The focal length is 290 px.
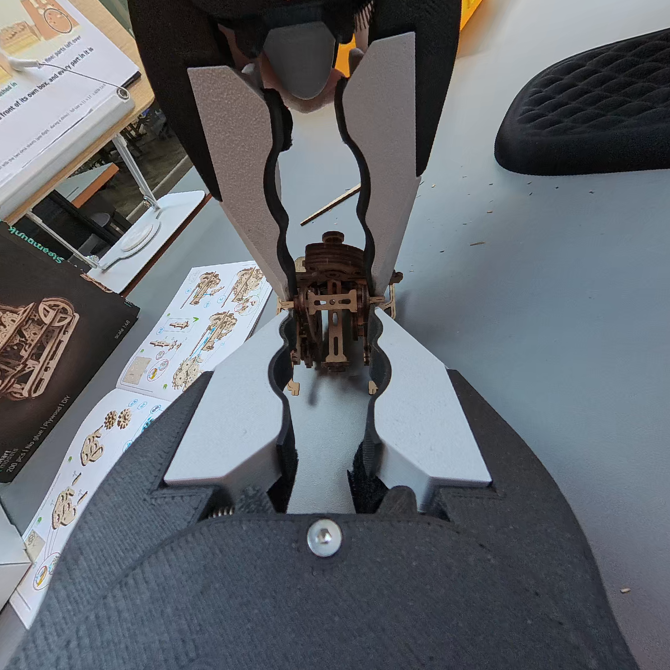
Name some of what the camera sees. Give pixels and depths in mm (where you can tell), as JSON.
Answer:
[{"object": "loose wooden stick", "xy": [330, 204], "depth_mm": 288}, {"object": "grey table", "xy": [548, 327], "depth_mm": 149}, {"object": "small wooden model", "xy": [334, 313]}]

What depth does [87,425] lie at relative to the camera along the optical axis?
0.823ft

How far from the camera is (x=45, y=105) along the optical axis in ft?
1.008

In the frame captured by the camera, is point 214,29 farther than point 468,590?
Yes

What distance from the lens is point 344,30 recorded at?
0.091 meters

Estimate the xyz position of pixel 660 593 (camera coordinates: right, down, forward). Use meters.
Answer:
(0.104, 0.083, 0.092)

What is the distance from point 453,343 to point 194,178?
0.570 m

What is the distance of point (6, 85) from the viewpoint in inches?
11.49

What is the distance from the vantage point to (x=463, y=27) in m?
0.386

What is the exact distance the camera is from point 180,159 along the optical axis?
12.790 ft

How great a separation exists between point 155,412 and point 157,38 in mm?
224

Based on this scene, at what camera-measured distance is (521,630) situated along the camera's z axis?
0.132 feet

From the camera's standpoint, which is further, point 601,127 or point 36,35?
point 36,35

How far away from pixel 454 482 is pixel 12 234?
371mm

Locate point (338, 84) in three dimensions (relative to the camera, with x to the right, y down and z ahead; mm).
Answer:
(1, -87, 101)

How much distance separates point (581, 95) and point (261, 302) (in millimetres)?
276

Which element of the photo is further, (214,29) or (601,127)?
(601,127)

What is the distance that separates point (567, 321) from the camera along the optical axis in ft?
0.480
